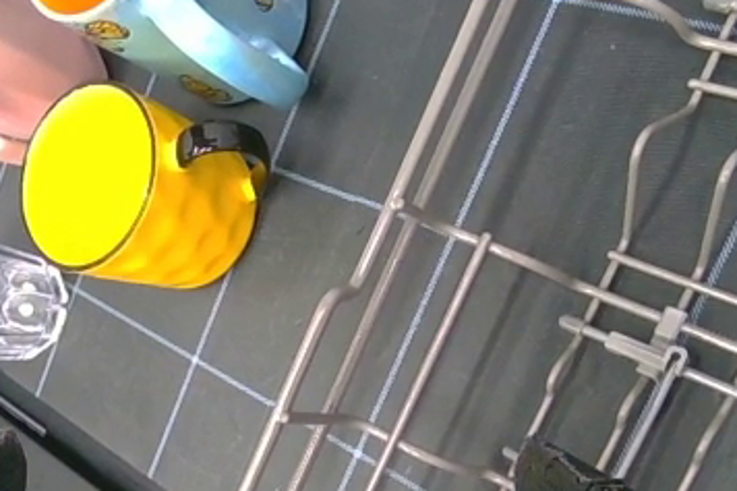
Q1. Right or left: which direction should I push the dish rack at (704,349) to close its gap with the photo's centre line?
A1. Left.

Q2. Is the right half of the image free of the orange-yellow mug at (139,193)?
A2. Yes.

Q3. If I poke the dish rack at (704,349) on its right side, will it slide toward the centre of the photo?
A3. Yes.

